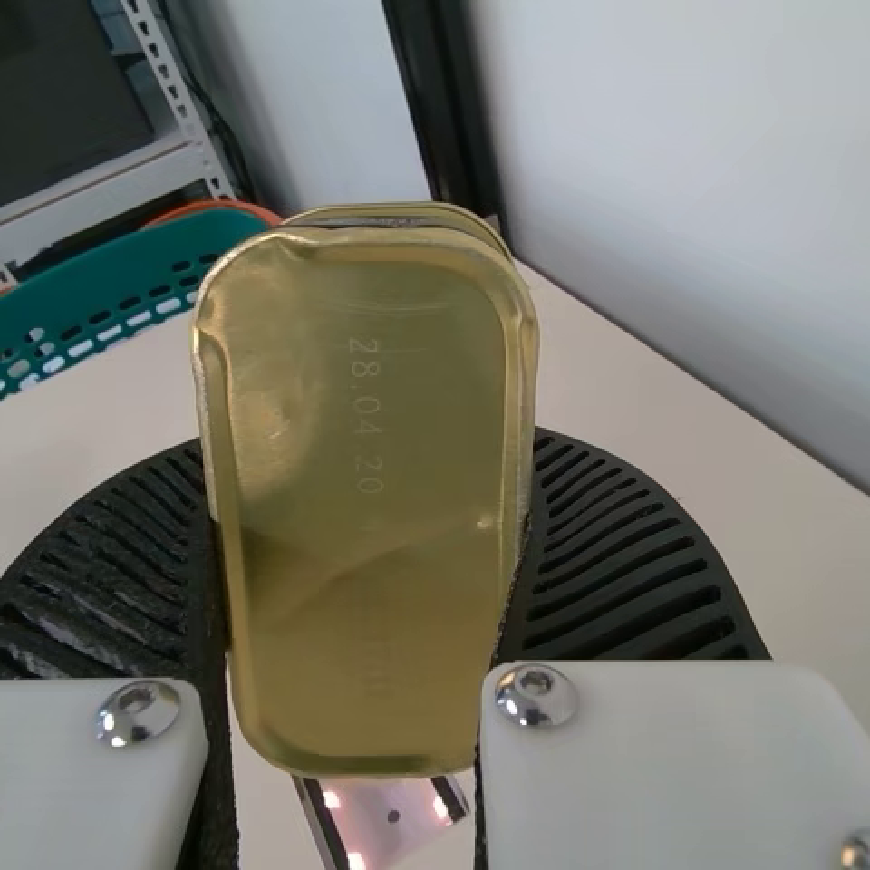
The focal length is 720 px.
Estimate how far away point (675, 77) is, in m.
0.333
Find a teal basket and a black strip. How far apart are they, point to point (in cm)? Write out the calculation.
Teal basket: at (115, 290), depth: about 70.2 cm
Black strip: at (448, 162), depth: about 50.8 cm
Gap across the image: about 33.1 cm
Depth gap = 70.2 - 50.8 = 19.4 cm
Total distance = sqrt(gap across the image^2 + depth gap^2) = sqrt(33.1^2 + 19.4^2) = 38.4 cm
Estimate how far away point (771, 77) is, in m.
0.286
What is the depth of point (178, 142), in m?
1.179
